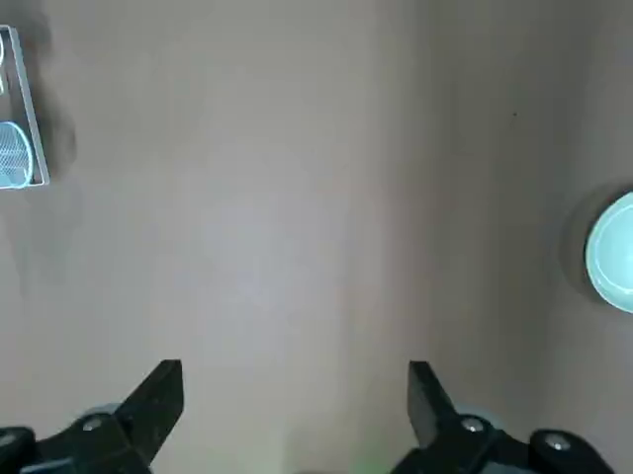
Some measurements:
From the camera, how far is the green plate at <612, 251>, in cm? roughly 54.8 centimetres
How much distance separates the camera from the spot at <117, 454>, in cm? roughly 8.1 centimetres
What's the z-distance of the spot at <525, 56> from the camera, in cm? roughly 53.7 centimetres
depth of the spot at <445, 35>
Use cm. roughly 53.5 centimetres
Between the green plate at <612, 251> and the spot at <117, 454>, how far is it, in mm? roughly 662 millimetres
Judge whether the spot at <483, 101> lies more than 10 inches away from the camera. yes
